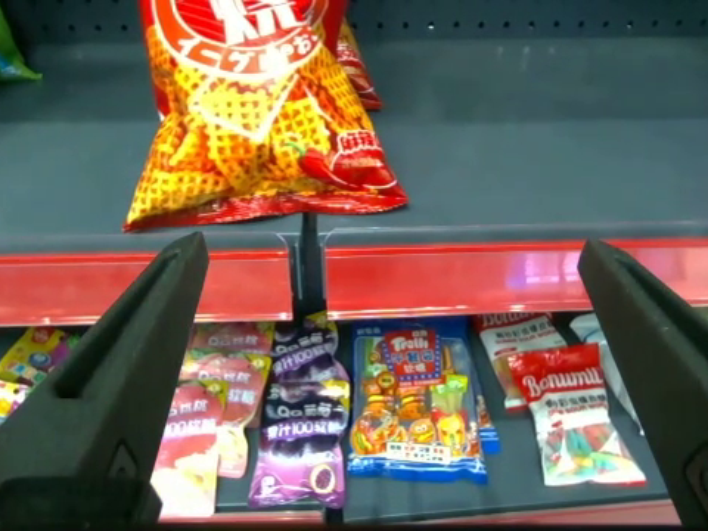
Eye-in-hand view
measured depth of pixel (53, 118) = 0.359m
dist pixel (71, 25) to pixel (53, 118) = 0.148m
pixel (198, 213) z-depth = 0.261m
